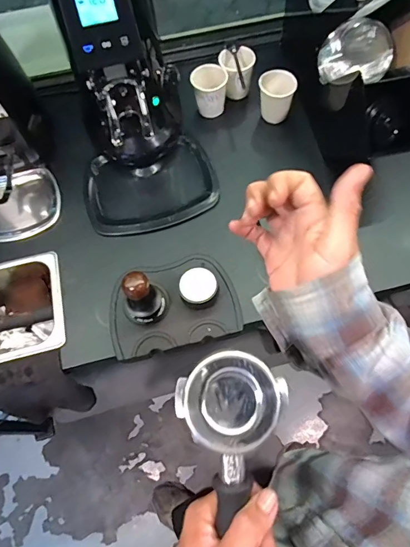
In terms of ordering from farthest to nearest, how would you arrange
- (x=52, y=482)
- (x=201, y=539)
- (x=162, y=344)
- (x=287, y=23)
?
(x=52, y=482)
(x=287, y=23)
(x=162, y=344)
(x=201, y=539)

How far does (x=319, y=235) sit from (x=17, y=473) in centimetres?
155.3

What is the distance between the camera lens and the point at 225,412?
9.13 inches

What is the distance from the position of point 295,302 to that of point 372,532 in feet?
0.62

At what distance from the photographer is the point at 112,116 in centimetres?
66.3

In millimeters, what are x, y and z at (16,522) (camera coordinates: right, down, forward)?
(-635, 840, 1390)

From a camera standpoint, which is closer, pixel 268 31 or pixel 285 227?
pixel 285 227

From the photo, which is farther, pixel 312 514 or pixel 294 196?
pixel 312 514

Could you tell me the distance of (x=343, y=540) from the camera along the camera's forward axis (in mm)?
327

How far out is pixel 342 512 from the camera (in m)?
0.36

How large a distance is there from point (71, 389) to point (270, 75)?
0.68 m

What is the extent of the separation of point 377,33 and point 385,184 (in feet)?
0.78

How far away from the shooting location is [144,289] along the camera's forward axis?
0.58 m

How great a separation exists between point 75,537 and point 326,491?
4.130 ft

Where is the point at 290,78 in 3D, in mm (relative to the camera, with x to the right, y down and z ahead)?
(159, -365, 736)

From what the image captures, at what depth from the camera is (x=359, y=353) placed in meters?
0.29

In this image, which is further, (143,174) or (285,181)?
(143,174)

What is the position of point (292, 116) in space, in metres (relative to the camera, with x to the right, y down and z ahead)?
(0.175, -0.314, 0.789)

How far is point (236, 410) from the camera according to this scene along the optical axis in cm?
23.1

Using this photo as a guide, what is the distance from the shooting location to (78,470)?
1.44 meters

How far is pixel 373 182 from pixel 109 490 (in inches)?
51.69

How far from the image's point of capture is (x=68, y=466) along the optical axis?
144.5 centimetres

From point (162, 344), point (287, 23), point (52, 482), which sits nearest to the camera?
point (162, 344)
